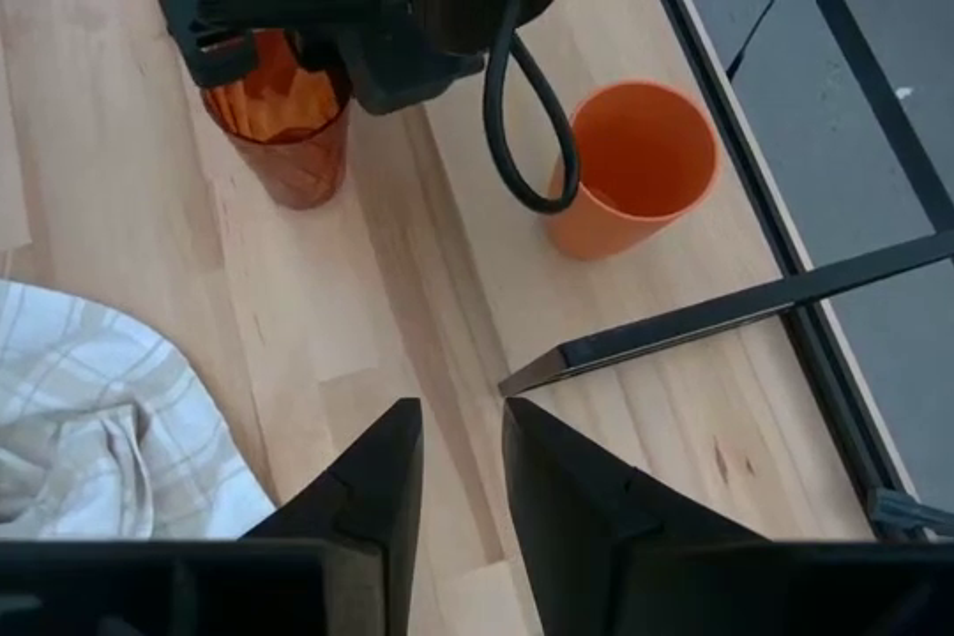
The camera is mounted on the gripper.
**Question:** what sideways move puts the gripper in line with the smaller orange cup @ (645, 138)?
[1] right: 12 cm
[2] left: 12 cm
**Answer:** 1

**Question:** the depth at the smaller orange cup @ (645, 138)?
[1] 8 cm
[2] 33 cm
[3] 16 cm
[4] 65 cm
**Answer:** 2

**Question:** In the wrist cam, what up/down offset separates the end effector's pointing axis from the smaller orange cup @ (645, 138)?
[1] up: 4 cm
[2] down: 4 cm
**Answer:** 1

